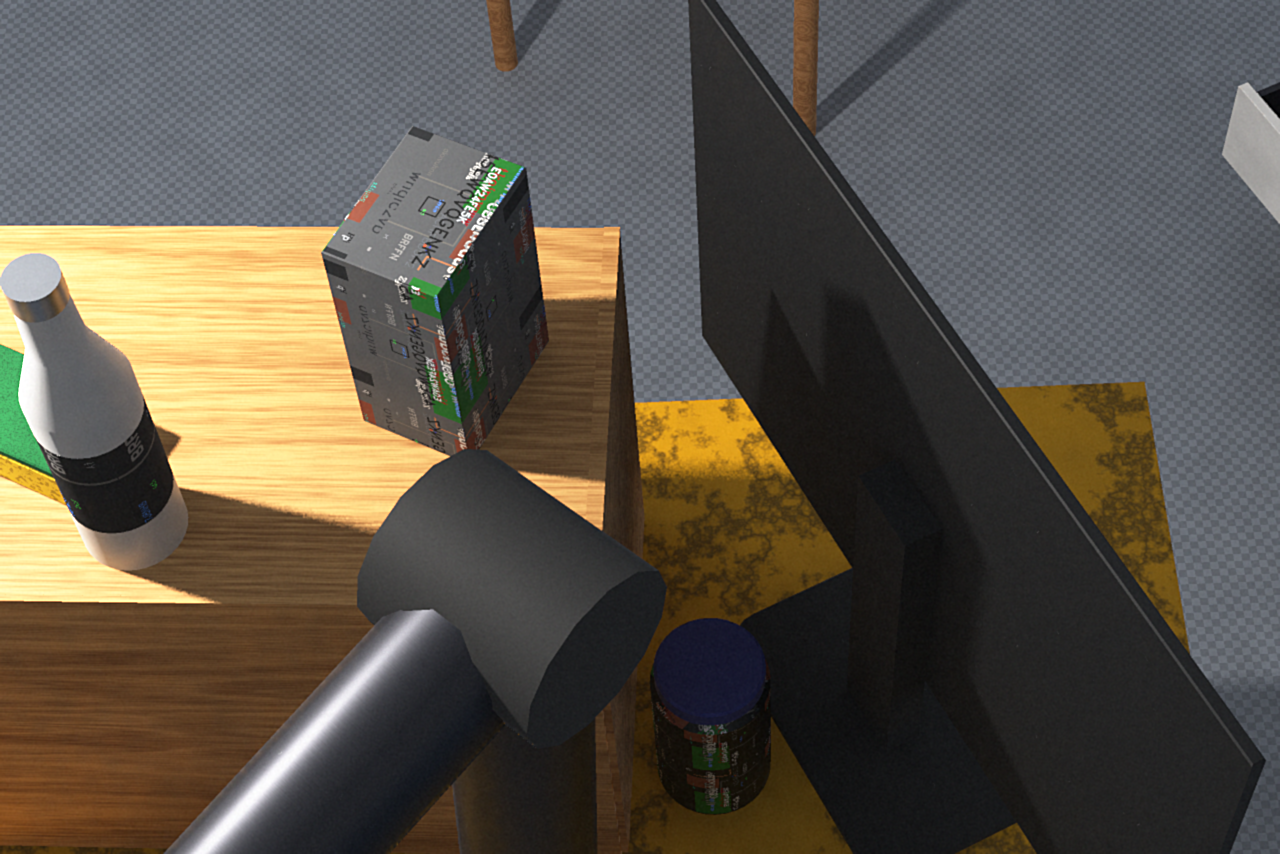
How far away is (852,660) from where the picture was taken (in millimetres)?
1597

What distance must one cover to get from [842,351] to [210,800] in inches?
19.79

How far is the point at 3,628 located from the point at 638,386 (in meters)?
1.342

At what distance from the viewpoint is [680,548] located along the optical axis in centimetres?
172.0

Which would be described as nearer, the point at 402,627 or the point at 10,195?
the point at 402,627

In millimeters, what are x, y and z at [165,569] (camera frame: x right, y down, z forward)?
(-266, 80, 1335)

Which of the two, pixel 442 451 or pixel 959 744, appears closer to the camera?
pixel 442 451

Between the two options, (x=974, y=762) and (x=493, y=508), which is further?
(x=974, y=762)

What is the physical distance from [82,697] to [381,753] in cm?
43.6

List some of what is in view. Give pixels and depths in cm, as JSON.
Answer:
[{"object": "monitor", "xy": [932, 538], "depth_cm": 139.7}, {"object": "bottle", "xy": [92, 424], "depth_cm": 122.0}]

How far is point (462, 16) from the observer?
296.3 cm

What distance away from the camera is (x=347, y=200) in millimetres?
2806

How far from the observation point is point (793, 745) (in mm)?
1618

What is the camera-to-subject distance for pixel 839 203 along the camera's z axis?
133.2cm

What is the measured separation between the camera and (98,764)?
59.09 inches

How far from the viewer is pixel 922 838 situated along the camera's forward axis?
62.02 inches

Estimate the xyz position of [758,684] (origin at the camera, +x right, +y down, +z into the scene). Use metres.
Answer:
(0.074, 0.161, 1.493)

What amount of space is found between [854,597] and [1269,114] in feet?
3.873
